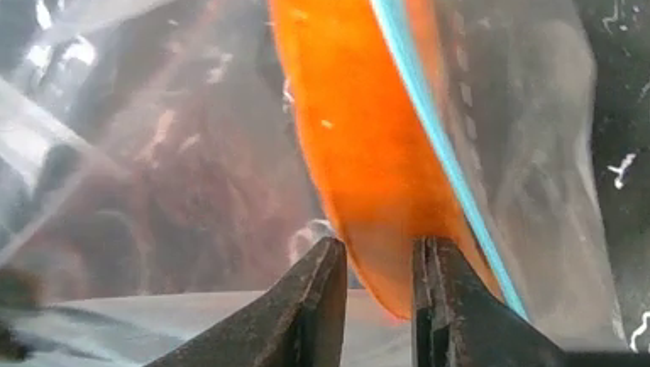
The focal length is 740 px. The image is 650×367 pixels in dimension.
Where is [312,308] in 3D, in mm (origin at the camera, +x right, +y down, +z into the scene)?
(-2, 20, 118)

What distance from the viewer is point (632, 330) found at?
0.304m

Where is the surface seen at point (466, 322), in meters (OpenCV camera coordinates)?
(0.019, 0.018, 0.095)

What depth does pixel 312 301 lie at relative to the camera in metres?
0.118

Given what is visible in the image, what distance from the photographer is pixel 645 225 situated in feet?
0.978

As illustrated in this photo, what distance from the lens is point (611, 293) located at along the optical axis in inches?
12.14

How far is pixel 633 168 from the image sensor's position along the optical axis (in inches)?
11.79

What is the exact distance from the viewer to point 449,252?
0.427 feet

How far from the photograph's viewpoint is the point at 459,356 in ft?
0.274

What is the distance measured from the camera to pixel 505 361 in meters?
0.081

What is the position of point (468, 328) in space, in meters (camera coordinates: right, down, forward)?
(0.018, 0.018, 0.092)

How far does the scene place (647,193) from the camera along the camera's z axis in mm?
297
